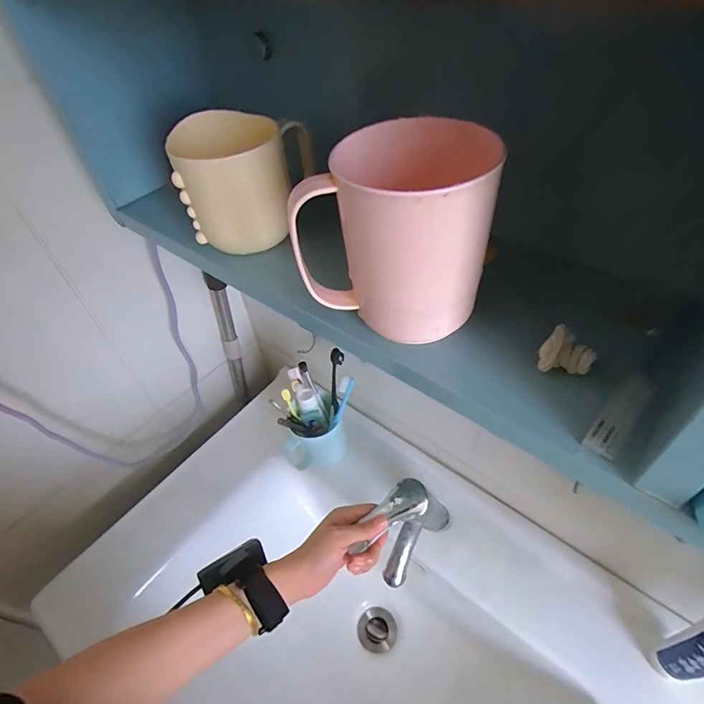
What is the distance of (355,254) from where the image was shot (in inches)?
9.09

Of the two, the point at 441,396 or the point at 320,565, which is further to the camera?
the point at 320,565

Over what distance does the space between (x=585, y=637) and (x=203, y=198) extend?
23.51 inches

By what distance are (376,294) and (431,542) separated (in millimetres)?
447

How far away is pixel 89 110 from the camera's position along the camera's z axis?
424 mm

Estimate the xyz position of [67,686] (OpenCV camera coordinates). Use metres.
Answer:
(-0.210, 0.248, 0.315)

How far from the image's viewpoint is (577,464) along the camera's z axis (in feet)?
0.642

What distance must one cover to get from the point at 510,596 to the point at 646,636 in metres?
0.140

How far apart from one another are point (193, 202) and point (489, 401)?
23.6 centimetres

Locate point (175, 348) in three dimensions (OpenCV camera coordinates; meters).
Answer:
(-0.333, -0.006, 0.800)

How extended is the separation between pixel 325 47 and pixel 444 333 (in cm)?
32.1

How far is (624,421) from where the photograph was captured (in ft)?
0.665

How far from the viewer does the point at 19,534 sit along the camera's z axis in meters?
0.576

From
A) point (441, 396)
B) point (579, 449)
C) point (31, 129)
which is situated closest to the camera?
point (579, 449)

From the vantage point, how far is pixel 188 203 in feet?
0.980

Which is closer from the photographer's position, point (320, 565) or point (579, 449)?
point (579, 449)

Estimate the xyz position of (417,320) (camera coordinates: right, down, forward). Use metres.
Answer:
(0.035, -0.017, 0.230)

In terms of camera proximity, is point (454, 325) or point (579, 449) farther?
point (454, 325)

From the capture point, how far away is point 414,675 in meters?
0.589

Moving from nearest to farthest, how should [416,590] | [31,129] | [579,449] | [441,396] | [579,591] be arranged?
[579,449] < [441,396] < [31,129] < [579,591] < [416,590]

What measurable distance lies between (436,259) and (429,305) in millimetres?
28

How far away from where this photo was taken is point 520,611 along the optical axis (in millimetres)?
514

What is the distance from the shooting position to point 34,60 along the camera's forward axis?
1.128 feet
